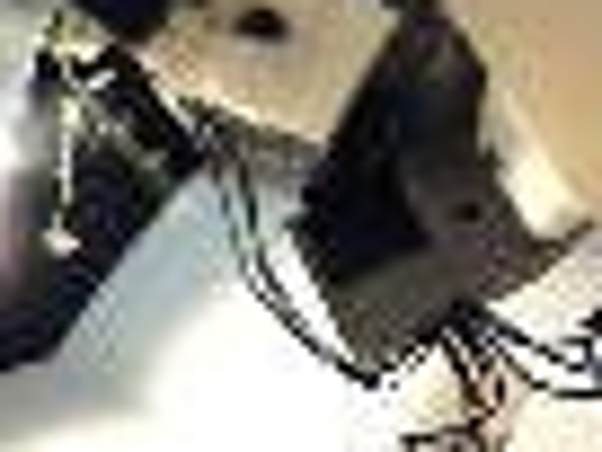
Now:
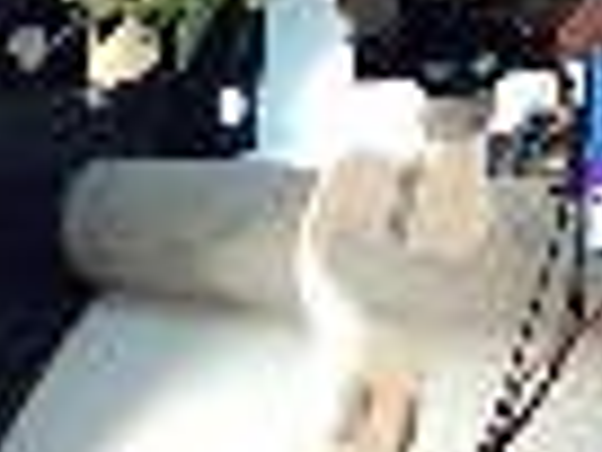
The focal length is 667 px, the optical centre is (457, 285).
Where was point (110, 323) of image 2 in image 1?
[214, 191]
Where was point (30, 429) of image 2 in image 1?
[125, 283]
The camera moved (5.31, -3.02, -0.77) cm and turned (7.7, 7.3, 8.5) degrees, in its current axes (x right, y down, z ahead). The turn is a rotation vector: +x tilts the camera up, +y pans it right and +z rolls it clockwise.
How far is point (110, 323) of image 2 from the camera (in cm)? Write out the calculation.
Match in image 1: (214, 191)
Lens distortion: too large to triangulate
Depth by eye ≈ 316.0 cm
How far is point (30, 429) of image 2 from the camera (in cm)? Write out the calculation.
Match in image 1: (125, 283)
Lens distortion: too large to triangulate
Depth by eye ≈ 267.8 cm
